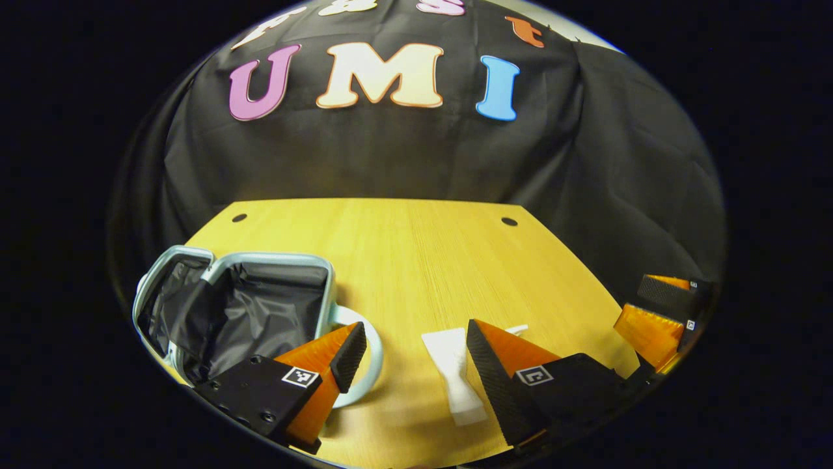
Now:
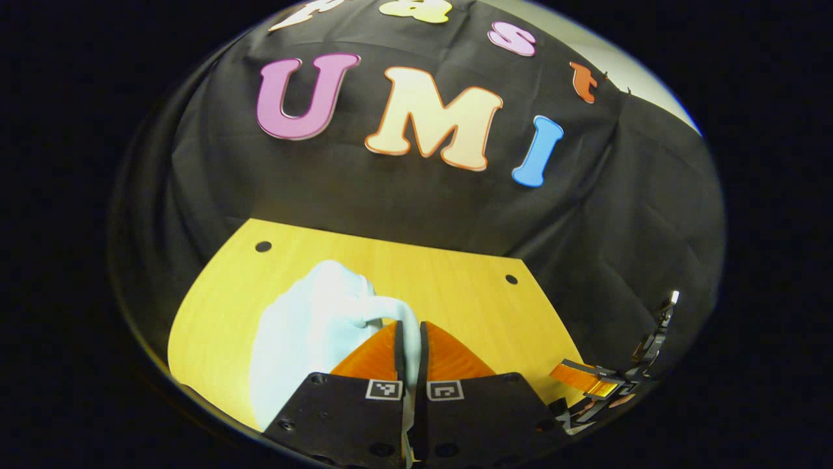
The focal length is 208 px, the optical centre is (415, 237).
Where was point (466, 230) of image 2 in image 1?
[444, 175]
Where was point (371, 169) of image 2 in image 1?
[329, 126]
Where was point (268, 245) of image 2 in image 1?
[244, 216]
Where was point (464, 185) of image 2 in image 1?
[426, 125]
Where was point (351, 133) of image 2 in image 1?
[305, 99]
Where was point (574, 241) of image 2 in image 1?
[576, 179]
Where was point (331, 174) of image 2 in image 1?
[295, 140]
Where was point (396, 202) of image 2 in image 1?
[359, 154]
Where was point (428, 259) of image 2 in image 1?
[401, 206]
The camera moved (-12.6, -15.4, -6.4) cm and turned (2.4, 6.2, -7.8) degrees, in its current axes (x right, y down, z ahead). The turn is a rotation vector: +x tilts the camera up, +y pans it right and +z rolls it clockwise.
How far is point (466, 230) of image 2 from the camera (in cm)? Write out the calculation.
In image 1: (444, 175)
Lens distortion: too large to triangulate
Depth ≈ 69.9 cm
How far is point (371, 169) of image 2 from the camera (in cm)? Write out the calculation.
In image 1: (329, 126)
Lens distortion: too large to triangulate
Depth ≈ 52.4 cm
